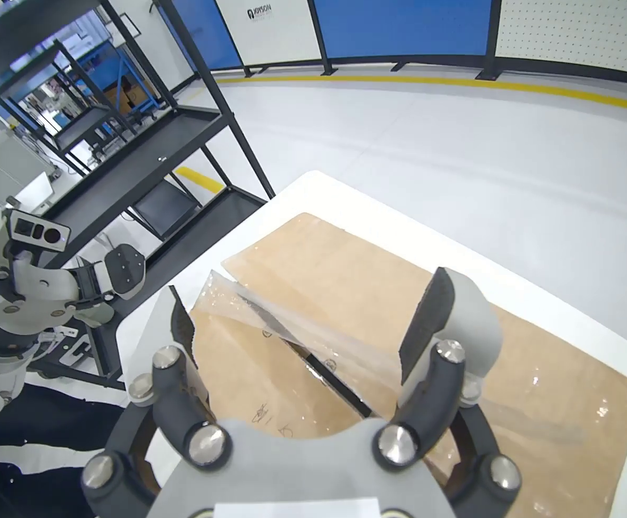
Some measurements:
Tell me the distance between the camera and the point at (x=393, y=318). In feet, please. Just the number.
0.6
Give the depth of the point at (x=198, y=308) relative to the camera. In feet, please. Just the number.
0.8
I want to know how far the point at (x=481, y=2) is from the camera. In feet, please. Just the number.
4.6
Estimate how far from the lens the point at (x=477, y=36) is. In feet, please. Just the number.
5.1
Compute the norm of the vector from the point at (x=479, y=157) to the point at (x=42, y=302). In feet, please. Just the number.
5.4
Please tell me the depth of the point at (x=42, y=302) as seen from the camera. In feet, please. Just the number.
0.7
